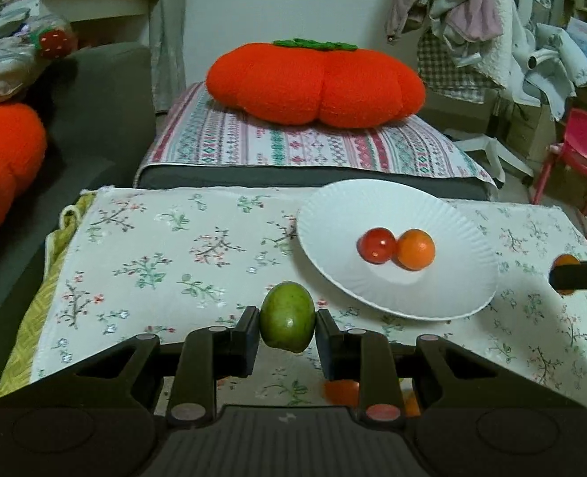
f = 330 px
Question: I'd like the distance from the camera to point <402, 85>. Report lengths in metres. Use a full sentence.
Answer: In this image, the depth of point <402, 85> is roughly 0.438 meters.

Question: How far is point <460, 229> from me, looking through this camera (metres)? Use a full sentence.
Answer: In this image, the depth of point <460, 229> is roughly 0.351 meters.

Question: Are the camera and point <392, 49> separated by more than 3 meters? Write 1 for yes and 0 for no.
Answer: 0

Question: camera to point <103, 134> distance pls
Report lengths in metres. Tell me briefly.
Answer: The camera sees point <103, 134> at a depth of 0.428 meters.

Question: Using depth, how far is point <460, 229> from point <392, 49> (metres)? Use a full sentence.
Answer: A straight line from point <460, 229> to point <392, 49> would be 1.706 meters long.

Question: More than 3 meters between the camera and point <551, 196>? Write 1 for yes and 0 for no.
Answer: 0

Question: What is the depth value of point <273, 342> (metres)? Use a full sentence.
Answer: The estimated depth of point <273, 342> from the camera is 0.138 meters.

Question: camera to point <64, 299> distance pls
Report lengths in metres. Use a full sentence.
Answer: The estimated depth of point <64, 299> from the camera is 0.242 meters.

